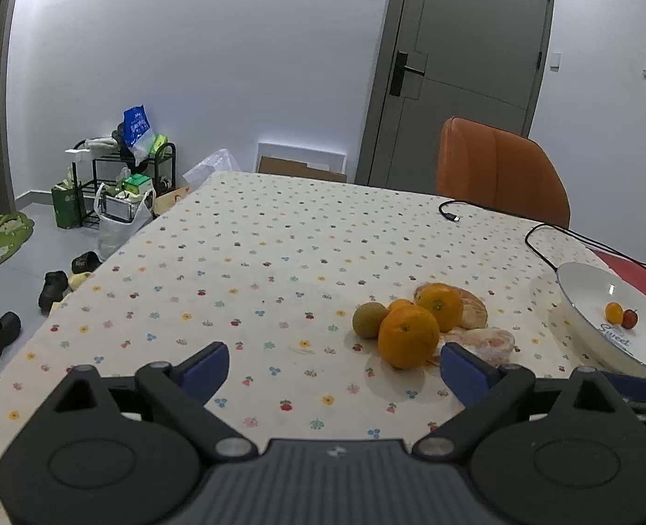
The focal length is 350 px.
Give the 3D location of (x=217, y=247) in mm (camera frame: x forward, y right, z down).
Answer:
(339, -107, -15)

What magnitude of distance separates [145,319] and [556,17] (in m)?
2.15

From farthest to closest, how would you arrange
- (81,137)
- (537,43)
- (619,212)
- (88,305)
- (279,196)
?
(81,137) → (537,43) → (619,212) → (279,196) → (88,305)

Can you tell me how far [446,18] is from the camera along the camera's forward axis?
4.403 feet

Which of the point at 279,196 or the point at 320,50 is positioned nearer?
the point at 279,196

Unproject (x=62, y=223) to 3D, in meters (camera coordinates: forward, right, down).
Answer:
(1.699, -1.626, -0.245)

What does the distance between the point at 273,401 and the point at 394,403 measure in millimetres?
75

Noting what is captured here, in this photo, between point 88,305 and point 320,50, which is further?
point 320,50

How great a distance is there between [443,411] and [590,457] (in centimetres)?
16.7

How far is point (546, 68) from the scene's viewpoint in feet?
4.44

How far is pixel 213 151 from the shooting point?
5.730ft

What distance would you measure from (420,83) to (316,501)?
1.82 m

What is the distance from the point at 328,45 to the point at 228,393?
5.633 ft

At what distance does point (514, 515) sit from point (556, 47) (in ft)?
6.69

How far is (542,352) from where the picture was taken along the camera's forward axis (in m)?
0.25

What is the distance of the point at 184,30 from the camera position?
4.674 ft

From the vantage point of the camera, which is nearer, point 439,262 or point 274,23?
point 439,262

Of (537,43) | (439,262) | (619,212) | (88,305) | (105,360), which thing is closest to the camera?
(105,360)

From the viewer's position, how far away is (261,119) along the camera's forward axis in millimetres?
1662

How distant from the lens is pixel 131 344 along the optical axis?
20.7 cm

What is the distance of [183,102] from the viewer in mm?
1619

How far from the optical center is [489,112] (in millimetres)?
1557

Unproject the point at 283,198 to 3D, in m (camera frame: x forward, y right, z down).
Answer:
(0.484, -0.057, -0.091)
